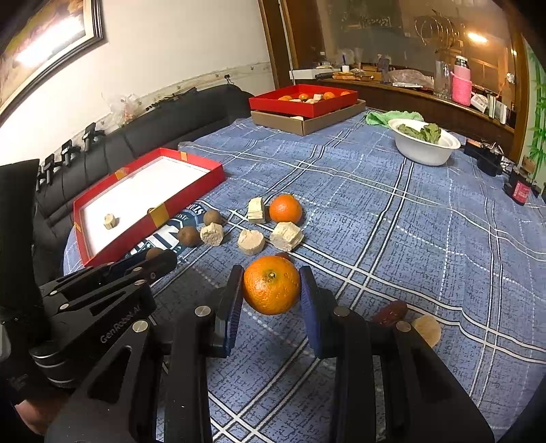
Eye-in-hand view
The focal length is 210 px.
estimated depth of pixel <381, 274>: 16.4 cm
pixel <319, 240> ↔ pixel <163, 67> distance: 155.2 cm
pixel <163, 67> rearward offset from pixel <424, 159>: 73.2 cm
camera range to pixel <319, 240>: 20.7 cm
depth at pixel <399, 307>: 12.3 cm
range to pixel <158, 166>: 42.8 cm
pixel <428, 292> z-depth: 13.7 cm
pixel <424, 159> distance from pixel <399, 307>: 28.3 cm
